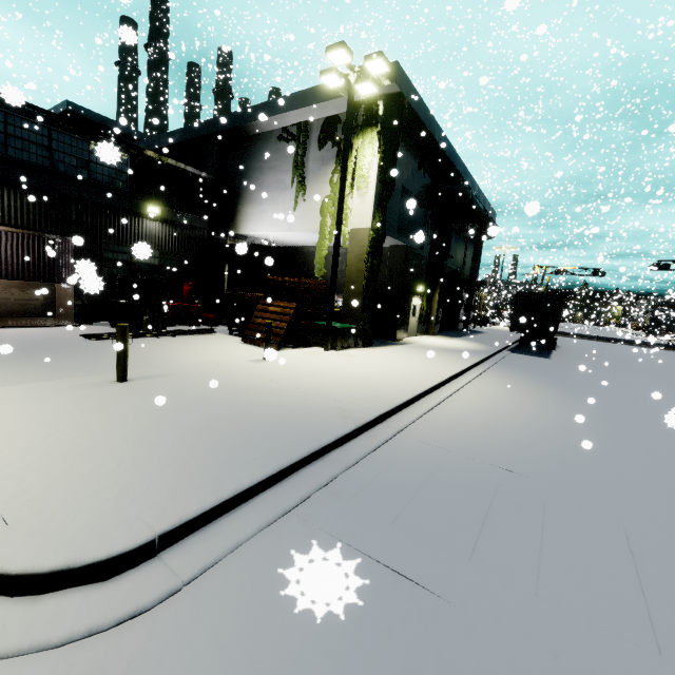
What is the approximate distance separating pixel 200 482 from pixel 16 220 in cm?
1406

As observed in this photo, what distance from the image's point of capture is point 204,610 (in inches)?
101

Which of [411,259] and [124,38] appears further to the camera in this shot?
[411,259]

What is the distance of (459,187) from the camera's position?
765 inches

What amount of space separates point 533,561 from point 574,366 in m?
16.9

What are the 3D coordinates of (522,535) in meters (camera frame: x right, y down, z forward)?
(2.06, 2.20, 3.76)

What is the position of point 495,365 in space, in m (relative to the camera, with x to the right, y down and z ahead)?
(7.01, 1.24, 15.00)

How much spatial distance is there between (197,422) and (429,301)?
19435mm

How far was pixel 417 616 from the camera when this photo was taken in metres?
2.67

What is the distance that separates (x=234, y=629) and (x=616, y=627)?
10.0 feet

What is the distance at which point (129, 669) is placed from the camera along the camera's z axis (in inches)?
83.8

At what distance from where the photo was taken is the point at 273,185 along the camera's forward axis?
55.7ft

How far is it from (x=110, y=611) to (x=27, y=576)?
26.3 inches

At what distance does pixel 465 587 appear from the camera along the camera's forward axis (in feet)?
9.84

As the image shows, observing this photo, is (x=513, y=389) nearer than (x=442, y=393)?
No

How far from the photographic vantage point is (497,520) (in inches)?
156

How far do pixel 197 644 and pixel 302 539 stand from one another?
1.23m

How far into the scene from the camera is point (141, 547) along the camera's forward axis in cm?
281

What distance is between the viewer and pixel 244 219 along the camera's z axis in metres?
18.3

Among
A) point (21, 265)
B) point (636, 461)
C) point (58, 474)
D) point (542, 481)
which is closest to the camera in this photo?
point (58, 474)

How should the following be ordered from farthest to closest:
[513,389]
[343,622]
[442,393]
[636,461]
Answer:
1. [513,389]
2. [442,393]
3. [636,461]
4. [343,622]

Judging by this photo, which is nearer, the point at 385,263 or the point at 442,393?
the point at 442,393

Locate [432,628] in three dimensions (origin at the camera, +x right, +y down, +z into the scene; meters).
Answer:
(0.73, 2.23, 2.59)
